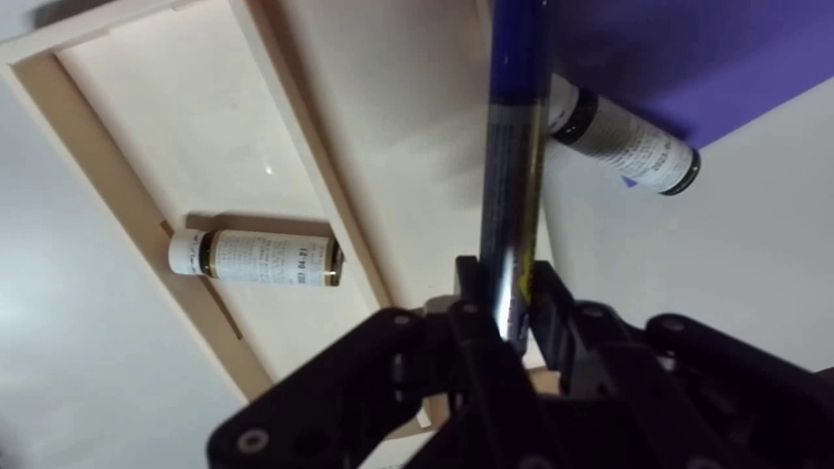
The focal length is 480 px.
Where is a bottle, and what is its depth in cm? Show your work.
Pixel: (227, 255)
Edges: (169, 250), (342, 263)
Size in pixels = √((342 − 169)² + (263 − 250)²) = 173 px
Actual size ≈ 7.9 cm
Distance = focal length × actual size ÷ size in pixels = 480 × 7.9 ÷ 173 = 21.9 cm
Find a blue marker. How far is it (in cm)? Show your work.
Pixel: (519, 73)
Edges: (484, 174), (540, 177)
Size in pixels = √((540 − 484)² + (177 − 174)²) = 56 px
Actual size ≈ 1.7 cm
Distance = focal length × actual size ÷ size in pixels = 480 × 1.7 ÷ 56 = 14.6 cm
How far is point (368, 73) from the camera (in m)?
0.199
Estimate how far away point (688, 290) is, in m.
0.270
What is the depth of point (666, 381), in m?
0.093
